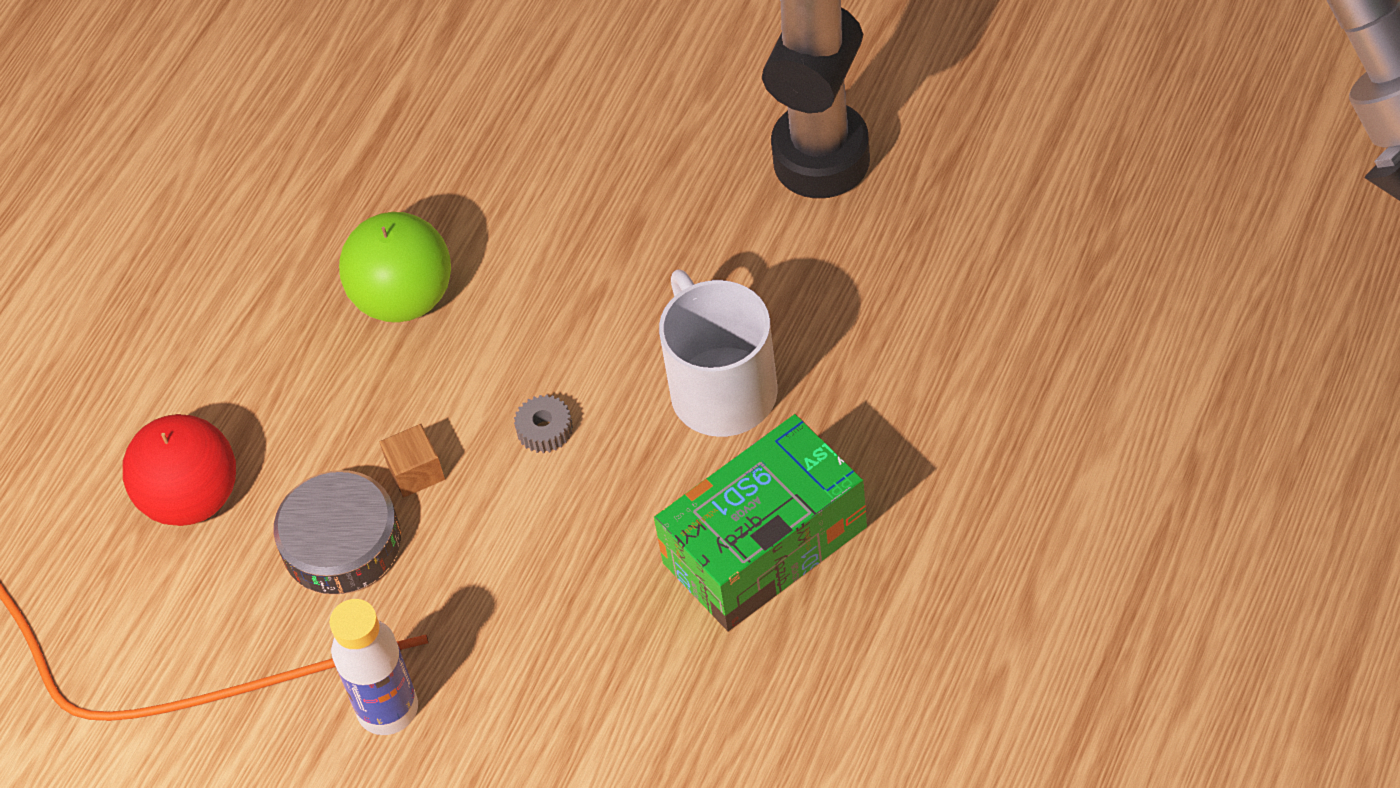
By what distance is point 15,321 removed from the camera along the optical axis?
6.954 feet

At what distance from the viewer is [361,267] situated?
203.5 cm

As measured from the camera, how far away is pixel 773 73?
6.609 feet

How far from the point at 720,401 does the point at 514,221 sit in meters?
0.261

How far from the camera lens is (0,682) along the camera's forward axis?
6.390 ft

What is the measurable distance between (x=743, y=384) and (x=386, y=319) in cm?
28.1

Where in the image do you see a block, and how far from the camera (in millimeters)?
(412, 460), 1980 millimeters

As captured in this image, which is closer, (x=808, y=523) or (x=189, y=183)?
(x=808, y=523)

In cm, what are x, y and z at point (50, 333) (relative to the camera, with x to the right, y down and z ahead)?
(-48.6, -4.5, 211.0)

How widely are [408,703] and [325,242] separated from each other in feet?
1.366

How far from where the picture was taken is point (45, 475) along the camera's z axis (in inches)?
80.31

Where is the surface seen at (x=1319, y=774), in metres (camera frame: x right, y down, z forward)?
(0.400, 0.246, 1.822)

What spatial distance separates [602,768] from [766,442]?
0.248 m

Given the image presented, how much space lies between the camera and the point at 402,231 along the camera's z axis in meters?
2.041

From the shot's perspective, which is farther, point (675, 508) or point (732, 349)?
point (732, 349)

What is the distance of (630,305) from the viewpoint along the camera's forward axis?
207.7 cm

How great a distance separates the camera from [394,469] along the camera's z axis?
6.487 feet

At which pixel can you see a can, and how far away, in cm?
(337, 532), 194.9 cm
